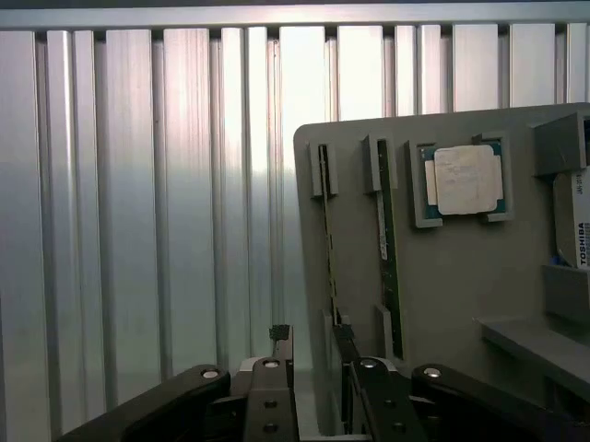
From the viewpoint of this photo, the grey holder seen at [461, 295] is 24 cm away.
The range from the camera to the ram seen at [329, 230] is 24 cm.
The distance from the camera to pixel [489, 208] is 23 cm.
